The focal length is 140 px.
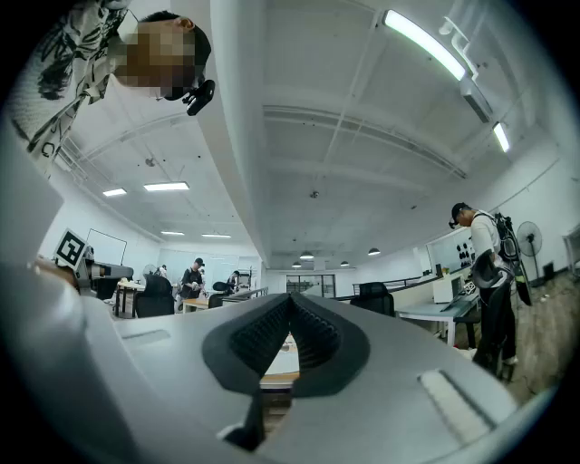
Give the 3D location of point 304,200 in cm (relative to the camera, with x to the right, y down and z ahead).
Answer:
(38.8, -75.0, 387.3)

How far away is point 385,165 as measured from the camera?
8.706ft

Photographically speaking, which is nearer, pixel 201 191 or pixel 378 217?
pixel 201 191

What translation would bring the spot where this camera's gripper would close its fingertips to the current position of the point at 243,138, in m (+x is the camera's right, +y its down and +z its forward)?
(-0.464, -0.939, 1.082)

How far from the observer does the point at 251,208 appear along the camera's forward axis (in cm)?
194.5

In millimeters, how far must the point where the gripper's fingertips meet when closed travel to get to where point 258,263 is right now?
5843

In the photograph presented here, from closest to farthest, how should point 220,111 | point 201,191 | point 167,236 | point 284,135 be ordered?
point 220,111 → point 284,135 → point 201,191 → point 167,236

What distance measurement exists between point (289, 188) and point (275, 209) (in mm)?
984

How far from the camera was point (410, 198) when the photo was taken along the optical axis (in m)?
3.590

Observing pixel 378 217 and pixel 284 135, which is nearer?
pixel 284 135

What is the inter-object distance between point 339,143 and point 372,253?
183.82 inches

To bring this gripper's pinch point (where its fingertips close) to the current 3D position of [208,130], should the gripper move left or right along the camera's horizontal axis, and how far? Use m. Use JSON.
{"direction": "left", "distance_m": 0.585}

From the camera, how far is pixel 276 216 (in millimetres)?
4514

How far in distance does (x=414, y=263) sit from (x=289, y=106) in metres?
6.717

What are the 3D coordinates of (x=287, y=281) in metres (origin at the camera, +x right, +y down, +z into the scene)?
(-0.132, 2.594, 6.233)

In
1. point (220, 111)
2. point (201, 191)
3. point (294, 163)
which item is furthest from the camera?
point (201, 191)

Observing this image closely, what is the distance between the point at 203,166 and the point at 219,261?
13.234 ft

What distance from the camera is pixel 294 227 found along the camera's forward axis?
5196mm

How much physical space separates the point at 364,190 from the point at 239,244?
5.187m

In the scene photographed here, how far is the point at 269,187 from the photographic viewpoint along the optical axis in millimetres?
3355

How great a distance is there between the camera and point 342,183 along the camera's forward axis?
3236 mm

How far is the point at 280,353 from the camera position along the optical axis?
0.630m

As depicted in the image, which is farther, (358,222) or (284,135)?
(358,222)

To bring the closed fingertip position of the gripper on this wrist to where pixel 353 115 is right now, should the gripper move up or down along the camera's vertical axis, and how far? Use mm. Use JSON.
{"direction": "up", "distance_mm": 1748}

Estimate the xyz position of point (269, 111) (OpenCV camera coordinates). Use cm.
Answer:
(-30.1, -166.7, 161.2)

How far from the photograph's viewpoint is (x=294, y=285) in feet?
20.240

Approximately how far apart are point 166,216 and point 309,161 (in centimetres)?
594.4
